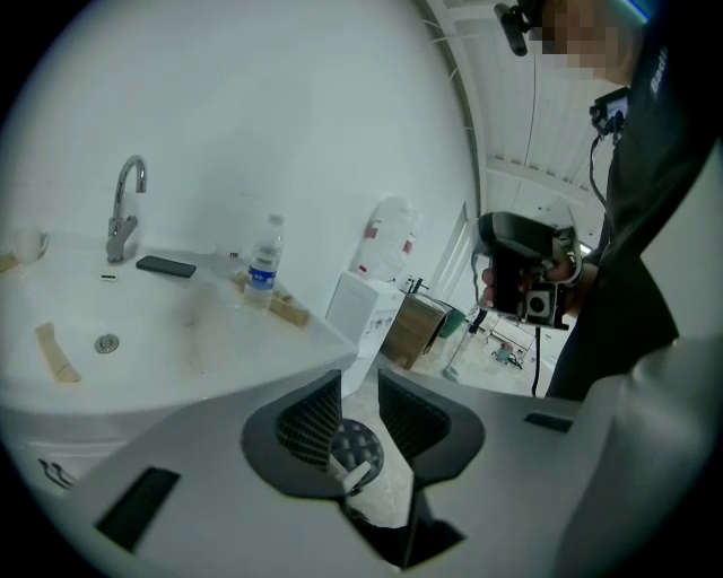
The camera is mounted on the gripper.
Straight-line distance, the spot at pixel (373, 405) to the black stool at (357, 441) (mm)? 543 mm
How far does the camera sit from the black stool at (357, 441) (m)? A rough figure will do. 0.60 m
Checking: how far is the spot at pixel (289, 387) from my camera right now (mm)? 214 mm
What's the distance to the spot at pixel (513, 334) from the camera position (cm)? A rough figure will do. 354 cm
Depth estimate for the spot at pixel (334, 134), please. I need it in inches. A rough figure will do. 22 in
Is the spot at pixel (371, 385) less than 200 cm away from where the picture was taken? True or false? True
